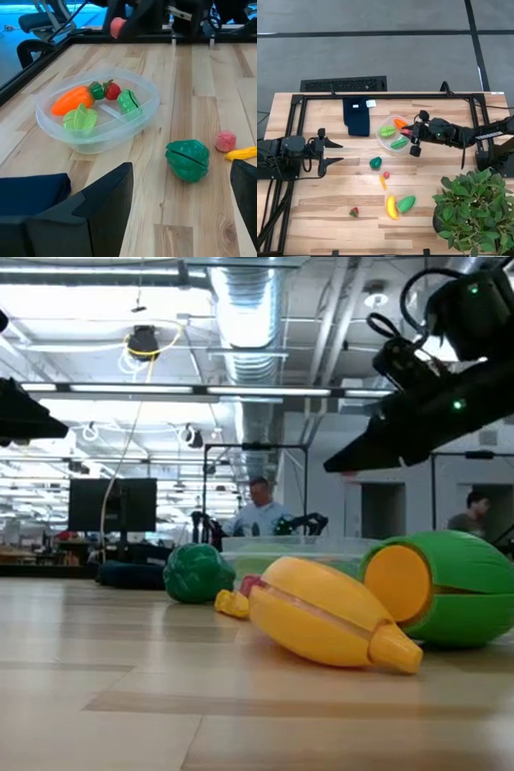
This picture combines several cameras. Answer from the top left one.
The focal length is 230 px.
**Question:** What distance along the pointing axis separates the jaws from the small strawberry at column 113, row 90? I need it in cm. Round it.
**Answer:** 31 cm

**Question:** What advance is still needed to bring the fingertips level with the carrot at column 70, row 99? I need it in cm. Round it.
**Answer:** 27 cm

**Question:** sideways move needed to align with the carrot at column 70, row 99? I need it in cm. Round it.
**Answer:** 16 cm to the left

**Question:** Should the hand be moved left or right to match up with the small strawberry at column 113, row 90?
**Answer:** left

